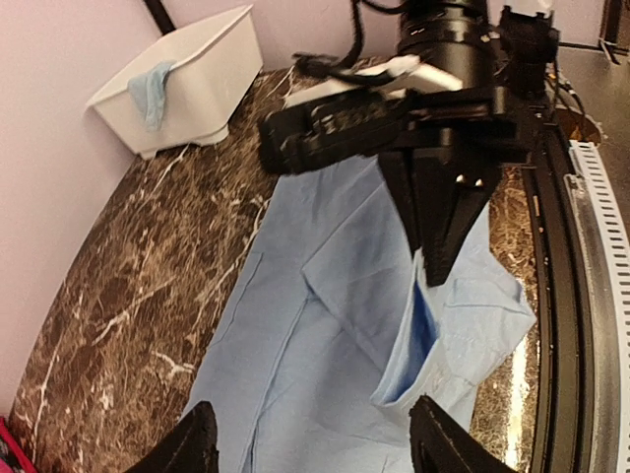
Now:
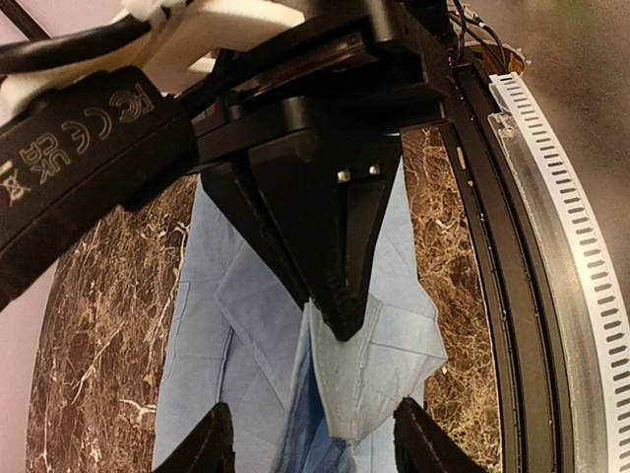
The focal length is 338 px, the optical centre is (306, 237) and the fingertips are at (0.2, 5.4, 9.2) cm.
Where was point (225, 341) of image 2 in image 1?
[294, 317]
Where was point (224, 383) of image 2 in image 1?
[285, 358]
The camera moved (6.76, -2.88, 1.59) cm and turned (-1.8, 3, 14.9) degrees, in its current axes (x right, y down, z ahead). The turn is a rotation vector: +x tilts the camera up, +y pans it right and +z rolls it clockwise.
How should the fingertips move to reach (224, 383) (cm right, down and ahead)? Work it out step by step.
Match in image 1: (285, 358)
Lens distortion: too large to triangulate
Depth ≈ 29.0 cm
Right of the camera ≈ -7.6 cm
Down from the camera ≈ 13.7 cm
From the fingertips = (right, down, depth) - fingertips = (-7.6, 13.7, 29.0) - (0.2, 5.4, 9.2) = (-7.8, 8.3, 19.8) cm
Would closing now pinch that exact spot? no
